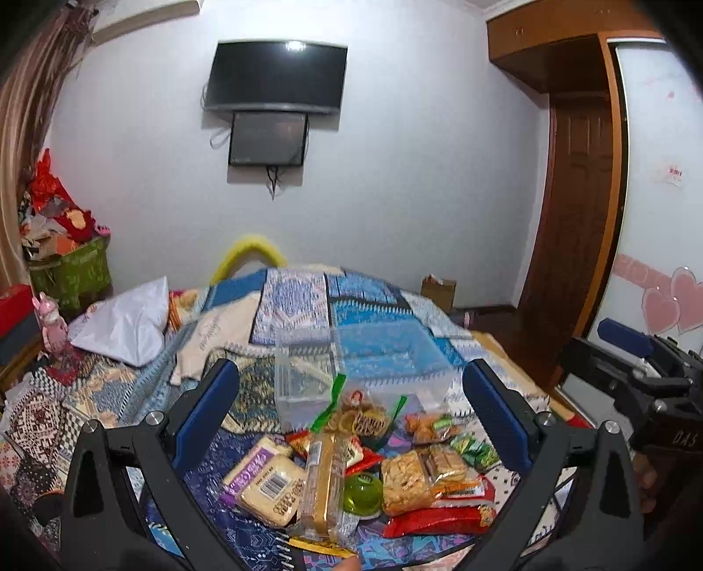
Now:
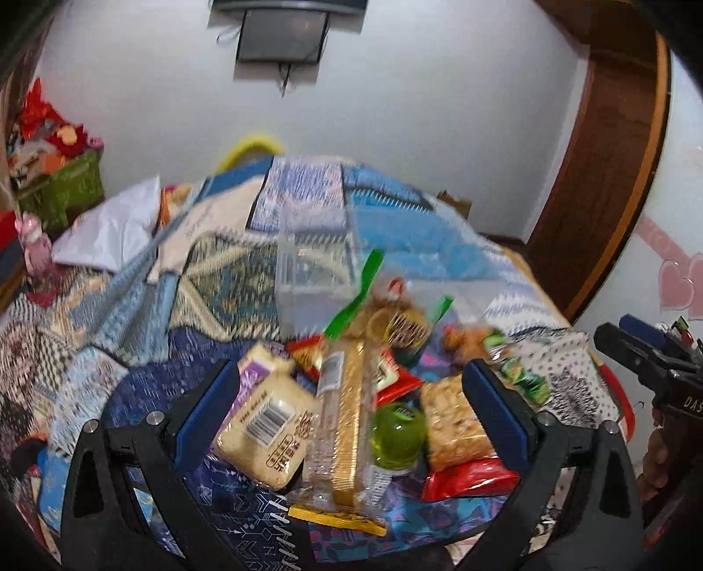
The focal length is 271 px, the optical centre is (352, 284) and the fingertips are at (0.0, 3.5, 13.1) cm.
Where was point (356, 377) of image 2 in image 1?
[329, 456]
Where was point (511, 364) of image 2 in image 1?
[461, 438]
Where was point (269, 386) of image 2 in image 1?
[274, 463]
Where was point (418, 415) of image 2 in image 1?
[375, 480]
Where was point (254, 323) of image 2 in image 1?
[261, 421]
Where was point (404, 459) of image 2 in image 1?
[368, 509]
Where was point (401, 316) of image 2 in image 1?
[363, 415]
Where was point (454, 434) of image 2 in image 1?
[401, 491]
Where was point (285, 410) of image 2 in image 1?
[285, 478]
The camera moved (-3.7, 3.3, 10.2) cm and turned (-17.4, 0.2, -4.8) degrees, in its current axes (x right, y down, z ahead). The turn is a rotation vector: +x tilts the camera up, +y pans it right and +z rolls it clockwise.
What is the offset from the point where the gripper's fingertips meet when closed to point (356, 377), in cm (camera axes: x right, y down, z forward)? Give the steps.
In image 1: (329, 456)
Lens distortion: too large to triangulate
Depth ≈ 16.9 cm
Right of the camera ≈ 0.3 cm
Down from the camera ≈ 6.1 cm
From the fingertips = (right, down, depth) - fingertips = (0.3, 6.1, 16.9) - (0.0, 3.5, 13.1) = (0.3, 2.6, 3.8) cm
If I closed now, would that point be between the fingertips? no
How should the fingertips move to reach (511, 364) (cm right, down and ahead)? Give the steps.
In image 1: (461, 438)
Lens distortion: too large to triangulate
Depth ≈ 22.6 cm
Right of the camera ≈ 15.7 cm
Down from the camera ≈ 8.0 cm
From the fingertips = (right, down, depth) - fingertips = (15.7, 8.0, 22.6) - (0.0, 3.5, 13.1) = (15.7, 4.5, 9.5) cm
If I closed now, would that point be between the fingertips? no
